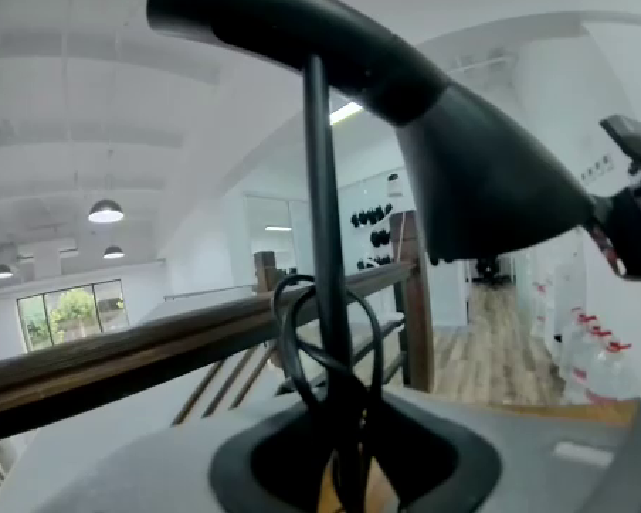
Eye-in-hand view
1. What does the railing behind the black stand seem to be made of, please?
Dark brown wood
2. Please verify whether the lens is less than 2 m from the point at 406,356. Write 1 for yes and 0 for no.
1
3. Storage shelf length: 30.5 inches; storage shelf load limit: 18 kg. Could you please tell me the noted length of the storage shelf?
30.5 inches
4. Please report the distance between the lens and the point at 324,277.
Around 0.09 m
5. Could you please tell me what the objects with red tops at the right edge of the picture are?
They are large clear plastic bottles with red caps.
6. Estimate the distance that separates the point at 458,312 and the point at 324,277.
Around 3.39 m
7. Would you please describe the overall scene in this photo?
A black stand with looped cables rises from a grey surface in the foreground, with a large dark rounded piece across the top. Behind it are a brown railing, white walls and a wood-look floor. Dome-shaped lamps hang from the ceiling on the left, near a window with greenery outside.
